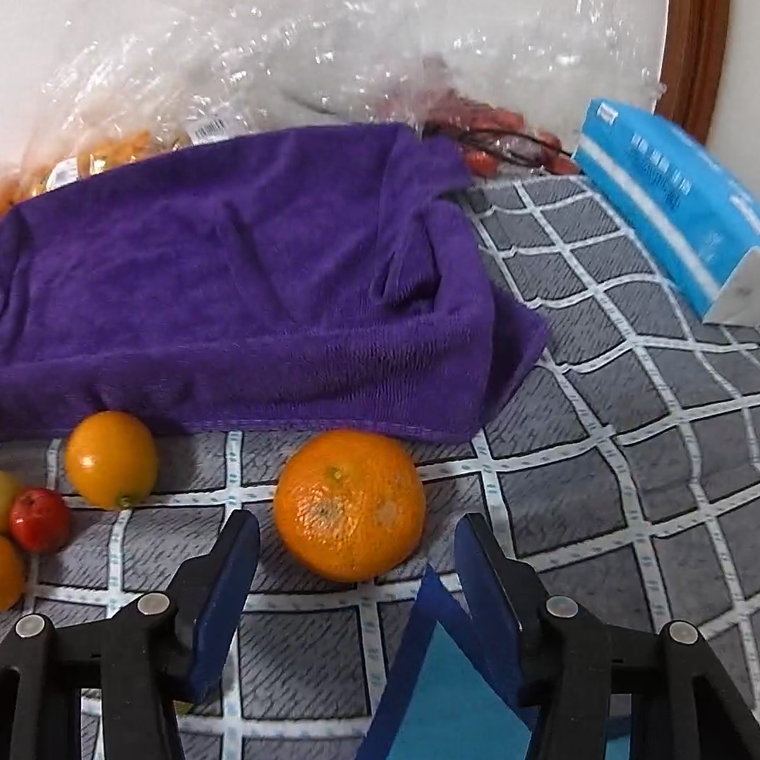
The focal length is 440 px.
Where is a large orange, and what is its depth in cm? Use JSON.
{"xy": [349, 506], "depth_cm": 10.3}
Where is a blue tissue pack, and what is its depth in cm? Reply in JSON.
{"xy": [694, 212], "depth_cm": 15.0}
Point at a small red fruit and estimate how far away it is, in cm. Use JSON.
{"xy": [39, 520], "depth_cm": 11.9}
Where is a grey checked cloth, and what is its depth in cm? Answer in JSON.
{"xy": [665, 481], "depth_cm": 11.9}
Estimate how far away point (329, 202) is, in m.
0.233
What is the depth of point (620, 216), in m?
0.200
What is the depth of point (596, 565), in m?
0.109
